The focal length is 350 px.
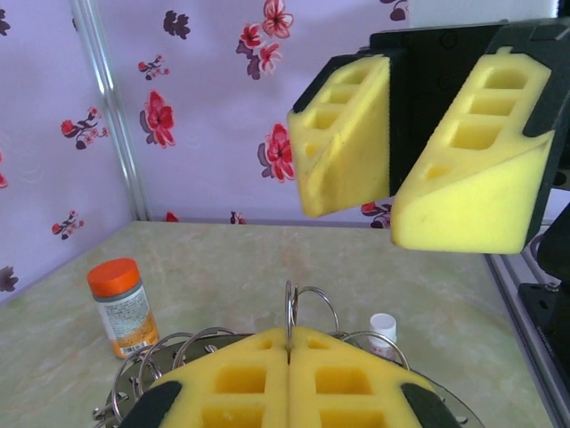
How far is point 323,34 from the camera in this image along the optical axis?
0.603 m

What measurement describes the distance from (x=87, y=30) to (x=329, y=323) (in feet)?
2.354

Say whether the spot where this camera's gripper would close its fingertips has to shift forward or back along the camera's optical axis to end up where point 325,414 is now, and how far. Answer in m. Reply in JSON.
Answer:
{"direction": "back", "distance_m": 0.039}

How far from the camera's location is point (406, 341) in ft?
1.284

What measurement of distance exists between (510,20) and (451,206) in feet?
0.312

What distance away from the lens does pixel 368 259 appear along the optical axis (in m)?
0.559

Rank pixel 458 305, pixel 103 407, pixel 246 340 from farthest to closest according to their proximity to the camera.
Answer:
pixel 458 305 > pixel 103 407 > pixel 246 340

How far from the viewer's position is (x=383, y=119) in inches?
5.05

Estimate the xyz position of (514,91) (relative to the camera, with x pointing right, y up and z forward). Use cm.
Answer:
(6.2, 3.3, 9.3)

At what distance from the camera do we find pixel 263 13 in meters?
0.616

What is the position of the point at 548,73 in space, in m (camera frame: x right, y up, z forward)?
(0.070, 0.037, 0.092)

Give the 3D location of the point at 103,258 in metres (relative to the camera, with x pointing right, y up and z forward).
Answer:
(-0.339, -0.083, 0.651)

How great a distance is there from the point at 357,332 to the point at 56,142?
2.060 ft

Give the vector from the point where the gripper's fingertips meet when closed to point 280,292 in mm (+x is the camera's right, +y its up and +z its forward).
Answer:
(-8, -82, 405)

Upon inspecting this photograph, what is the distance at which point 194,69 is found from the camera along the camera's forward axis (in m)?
0.689

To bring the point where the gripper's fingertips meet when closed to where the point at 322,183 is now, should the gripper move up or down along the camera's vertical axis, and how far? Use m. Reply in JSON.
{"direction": "up", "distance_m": 0.039}

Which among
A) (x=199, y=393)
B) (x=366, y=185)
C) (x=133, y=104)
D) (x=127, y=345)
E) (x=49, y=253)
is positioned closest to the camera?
(x=199, y=393)

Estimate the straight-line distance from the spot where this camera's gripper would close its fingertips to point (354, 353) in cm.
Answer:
2.5

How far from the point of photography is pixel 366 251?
1.902 feet

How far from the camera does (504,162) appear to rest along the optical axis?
0.264ft

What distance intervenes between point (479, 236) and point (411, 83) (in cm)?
7.9

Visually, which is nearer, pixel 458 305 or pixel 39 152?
pixel 458 305

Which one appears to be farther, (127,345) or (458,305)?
(458,305)

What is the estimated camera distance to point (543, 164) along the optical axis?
82mm

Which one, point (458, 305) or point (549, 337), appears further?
point (458, 305)

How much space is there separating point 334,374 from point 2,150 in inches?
26.90

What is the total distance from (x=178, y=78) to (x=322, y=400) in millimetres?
749
